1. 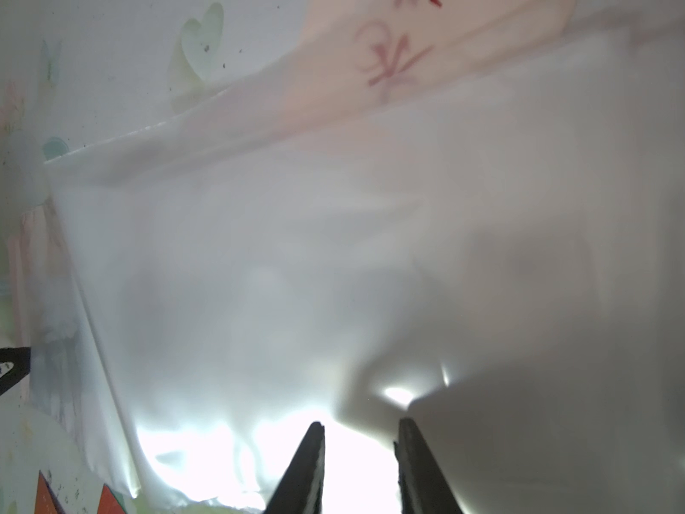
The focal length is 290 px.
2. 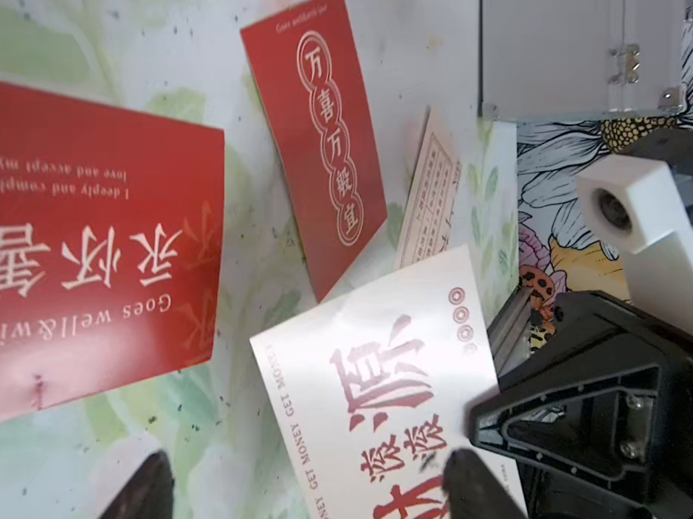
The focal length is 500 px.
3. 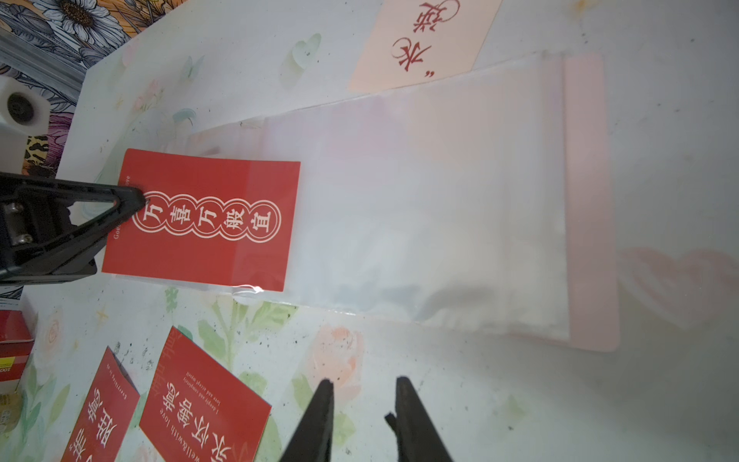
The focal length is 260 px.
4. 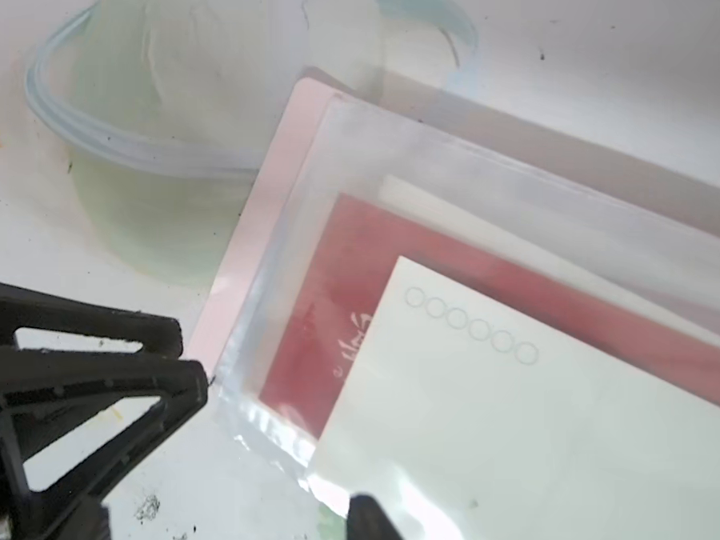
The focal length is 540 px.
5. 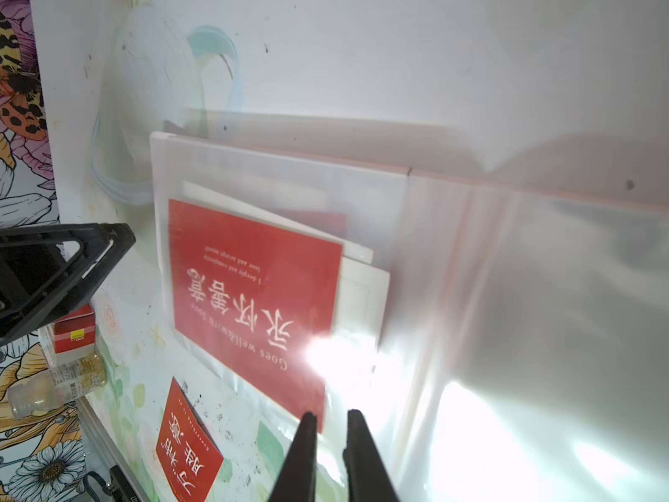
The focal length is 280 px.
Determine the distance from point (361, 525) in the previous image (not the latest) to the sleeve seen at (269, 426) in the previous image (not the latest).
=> Just about 16.7 cm.
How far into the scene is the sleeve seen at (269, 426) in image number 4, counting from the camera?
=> Estimated at 25.2 cm.
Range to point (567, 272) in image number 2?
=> It's 69.5 cm away.
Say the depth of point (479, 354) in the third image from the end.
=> I'd estimate 13.9 cm.
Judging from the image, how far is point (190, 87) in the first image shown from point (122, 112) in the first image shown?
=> Estimated: 7.0 cm.
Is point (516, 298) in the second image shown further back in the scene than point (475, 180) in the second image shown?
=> Yep.
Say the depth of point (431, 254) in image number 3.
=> The depth is 15.7 cm.
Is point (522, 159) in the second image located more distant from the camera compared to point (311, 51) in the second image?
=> Yep.
